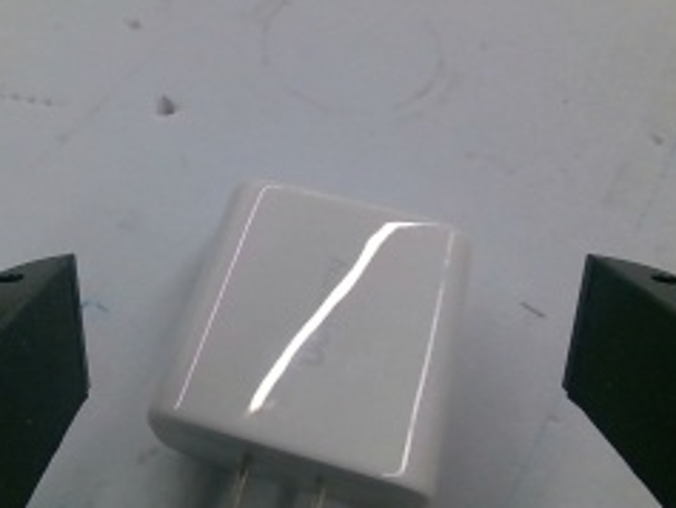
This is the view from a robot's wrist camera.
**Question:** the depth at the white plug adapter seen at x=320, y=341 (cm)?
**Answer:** Roughly 10.0 centimeters

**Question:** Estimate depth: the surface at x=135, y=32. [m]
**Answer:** Roughly 0.171 meters

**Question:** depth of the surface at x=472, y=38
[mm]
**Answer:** Roughly 183 millimeters

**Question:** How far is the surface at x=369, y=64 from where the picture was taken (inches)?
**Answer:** Roughly 6.8 inches

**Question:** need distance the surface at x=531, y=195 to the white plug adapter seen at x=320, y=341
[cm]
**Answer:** Roughly 8.0 centimeters

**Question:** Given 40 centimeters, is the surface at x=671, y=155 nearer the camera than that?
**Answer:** Yes

